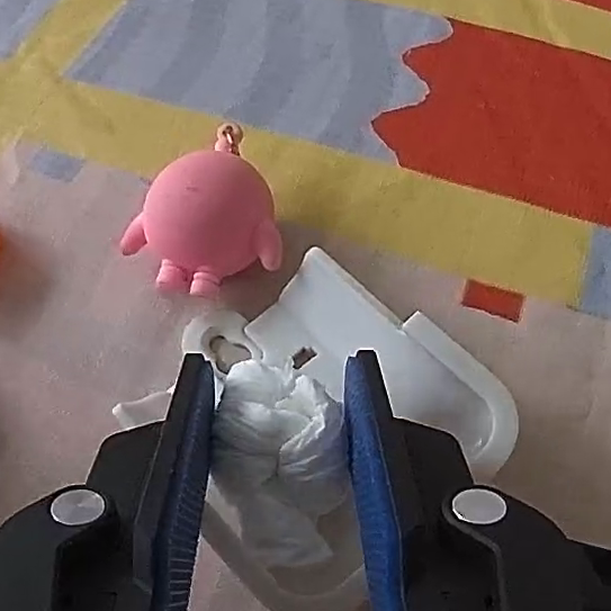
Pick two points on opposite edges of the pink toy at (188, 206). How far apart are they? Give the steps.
Physical size ≈ 2.9 cm
Opposite edges: (167, 163), (225, 280)
Size in the image = √((225 − 167)² + (280 − 163)²) = 131 px
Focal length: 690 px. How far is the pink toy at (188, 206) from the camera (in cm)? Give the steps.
Depth = focal length × physical size ÷ size in the image = 690 × 2.9 ÷ 131 = 15.3 cm
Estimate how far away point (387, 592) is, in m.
0.072
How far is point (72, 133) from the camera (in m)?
0.190
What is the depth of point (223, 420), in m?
0.114
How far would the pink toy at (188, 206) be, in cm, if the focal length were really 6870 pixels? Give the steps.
Depth = focal length × physical size ÷ size in the image = 6870 × 2.9 ÷ 131 = 152.1 cm
